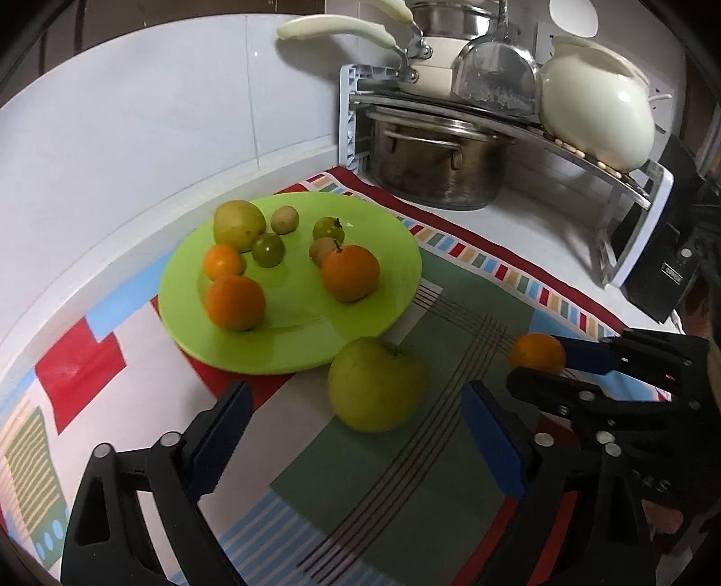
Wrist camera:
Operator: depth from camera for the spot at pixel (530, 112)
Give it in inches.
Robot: 7.6
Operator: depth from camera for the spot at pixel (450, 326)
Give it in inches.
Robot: 7.6
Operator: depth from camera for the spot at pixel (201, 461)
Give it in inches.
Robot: 2.5
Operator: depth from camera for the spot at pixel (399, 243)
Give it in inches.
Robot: 9.1
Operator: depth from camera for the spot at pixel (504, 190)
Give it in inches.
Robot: 15.4
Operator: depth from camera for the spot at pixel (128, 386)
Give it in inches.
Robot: 5.7
